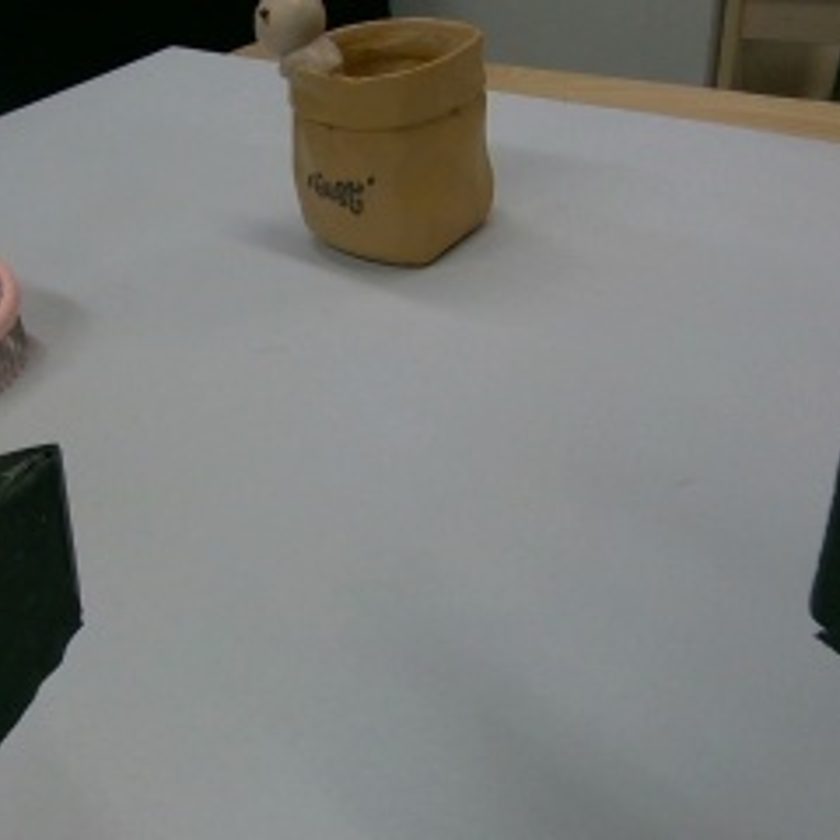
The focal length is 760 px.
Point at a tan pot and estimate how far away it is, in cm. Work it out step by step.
Position in the image: (393, 169)
Edge pixels: (294, 146), (486, 138)
Apparent span = √((486 − 294)² + (146 − 138)²) = 192 px
Actual span ≈ 7.6 cm
Depth = focal length × actual span / apparent span = 760 × 7.6 / 192 = 30.1 cm
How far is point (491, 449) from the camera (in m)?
0.23
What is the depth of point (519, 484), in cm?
21.4
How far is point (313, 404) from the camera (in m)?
0.26
